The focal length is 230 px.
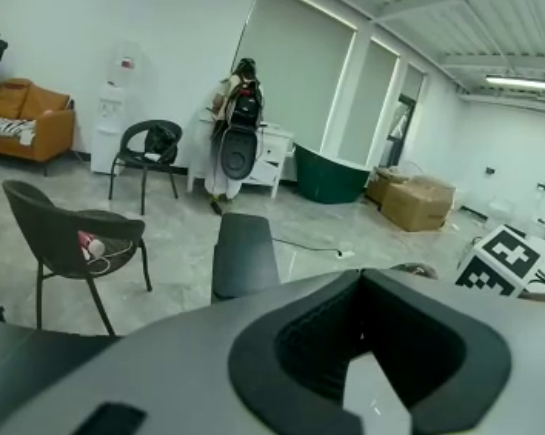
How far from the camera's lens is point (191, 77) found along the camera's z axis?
2394mm

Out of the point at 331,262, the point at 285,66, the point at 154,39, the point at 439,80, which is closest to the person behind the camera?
the point at 331,262

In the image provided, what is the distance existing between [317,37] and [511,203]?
4490 mm

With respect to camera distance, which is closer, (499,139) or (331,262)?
(331,262)

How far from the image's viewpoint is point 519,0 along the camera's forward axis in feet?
2.34

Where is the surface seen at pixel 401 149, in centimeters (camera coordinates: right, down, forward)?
(244.8, -127.0, 387.6)

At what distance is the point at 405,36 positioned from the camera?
2.35m

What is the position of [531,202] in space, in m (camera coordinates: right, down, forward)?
(4.507, 0.015, 2.498)

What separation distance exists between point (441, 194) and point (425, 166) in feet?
6.38

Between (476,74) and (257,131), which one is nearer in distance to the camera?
(257,131)

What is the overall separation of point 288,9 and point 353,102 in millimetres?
1623

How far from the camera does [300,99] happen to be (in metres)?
2.87

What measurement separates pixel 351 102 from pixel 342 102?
156 mm

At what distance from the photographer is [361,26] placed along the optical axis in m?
2.43

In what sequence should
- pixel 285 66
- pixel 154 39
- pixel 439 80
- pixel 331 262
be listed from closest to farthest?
1. pixel 331 262
2. pixel 154 39
3. pixel 285 66
4. pixel 439 80

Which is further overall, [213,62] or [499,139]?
[499,139]

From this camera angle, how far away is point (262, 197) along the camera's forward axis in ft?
9.03

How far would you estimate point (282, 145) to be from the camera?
8.161 ft

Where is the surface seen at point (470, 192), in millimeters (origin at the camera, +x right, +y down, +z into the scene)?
(4047, -332, 3677)

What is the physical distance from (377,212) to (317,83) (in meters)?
2.01

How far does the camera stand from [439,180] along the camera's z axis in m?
2.65

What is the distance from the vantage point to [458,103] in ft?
11.29

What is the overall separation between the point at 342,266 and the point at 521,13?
319.7 cm
